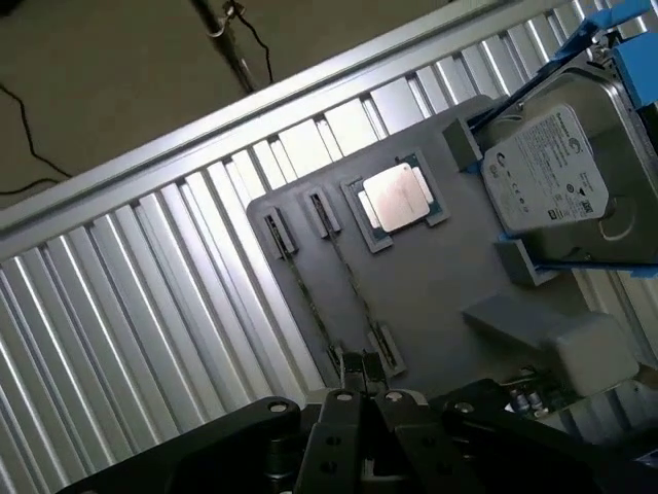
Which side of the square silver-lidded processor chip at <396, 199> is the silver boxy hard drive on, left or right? right
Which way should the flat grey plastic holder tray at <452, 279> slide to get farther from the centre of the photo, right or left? right
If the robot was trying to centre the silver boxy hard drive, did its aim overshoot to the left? yes
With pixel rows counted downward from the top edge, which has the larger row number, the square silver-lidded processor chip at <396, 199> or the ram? the ram
